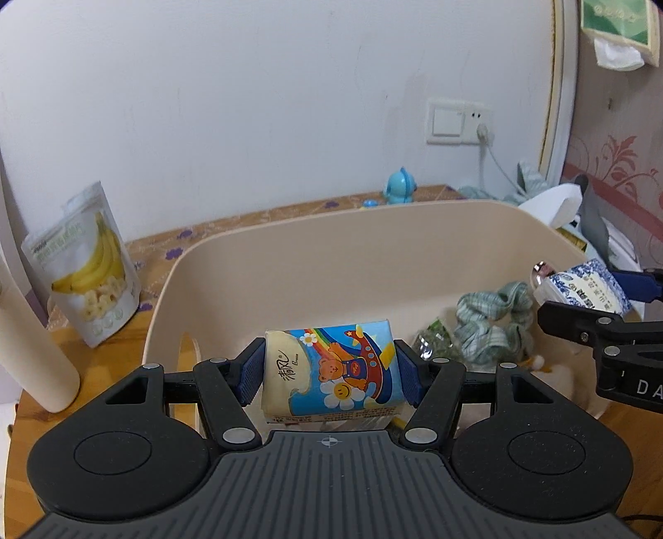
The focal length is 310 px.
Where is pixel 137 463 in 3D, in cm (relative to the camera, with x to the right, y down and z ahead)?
(-3.9, 3.9, 4.5)

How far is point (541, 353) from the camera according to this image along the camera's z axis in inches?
8.82

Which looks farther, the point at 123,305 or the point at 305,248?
the point at 123,305

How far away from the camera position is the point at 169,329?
0.164 metres

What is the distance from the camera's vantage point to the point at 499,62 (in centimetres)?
46.4

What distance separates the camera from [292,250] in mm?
239

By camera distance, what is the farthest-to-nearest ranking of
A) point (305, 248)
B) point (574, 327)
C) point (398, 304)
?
point (398, 304) > point (305, 248) > point (574, 327)

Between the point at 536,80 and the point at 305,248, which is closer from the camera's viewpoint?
the point at 305,248

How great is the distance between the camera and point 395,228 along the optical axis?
251mm

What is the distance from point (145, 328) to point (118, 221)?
0.254m

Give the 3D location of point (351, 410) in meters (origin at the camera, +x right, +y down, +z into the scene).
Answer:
(0.009, 0.060, 0.125)

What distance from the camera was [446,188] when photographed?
0.575 m

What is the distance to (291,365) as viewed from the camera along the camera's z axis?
0.132m

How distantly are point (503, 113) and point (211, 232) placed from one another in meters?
0.647

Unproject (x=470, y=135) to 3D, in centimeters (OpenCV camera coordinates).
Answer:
(29.1, -28.1, 54.8)

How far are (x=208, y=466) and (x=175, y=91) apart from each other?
478 mm

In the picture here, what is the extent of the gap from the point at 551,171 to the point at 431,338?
28.49 inches

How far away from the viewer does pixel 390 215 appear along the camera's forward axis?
0.801ft

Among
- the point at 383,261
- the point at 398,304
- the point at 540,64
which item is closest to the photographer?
the point at 383,261

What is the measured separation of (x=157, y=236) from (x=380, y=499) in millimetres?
532

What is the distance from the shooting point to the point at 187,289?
0.199 meters

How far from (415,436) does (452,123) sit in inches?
23.89

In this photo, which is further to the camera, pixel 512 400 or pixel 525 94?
pixel 525 94
